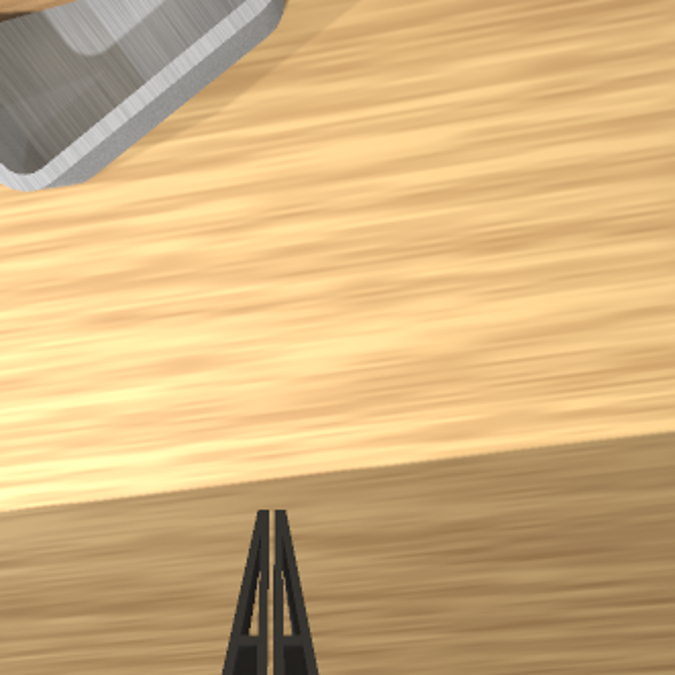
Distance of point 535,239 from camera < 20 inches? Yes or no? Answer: Yes.
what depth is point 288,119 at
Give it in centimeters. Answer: 20.9 centimeters.
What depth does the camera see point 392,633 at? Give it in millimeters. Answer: 281 millimeters.
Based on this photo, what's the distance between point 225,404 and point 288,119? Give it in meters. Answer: 0.117 meters.
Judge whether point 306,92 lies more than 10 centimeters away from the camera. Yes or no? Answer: Yes.
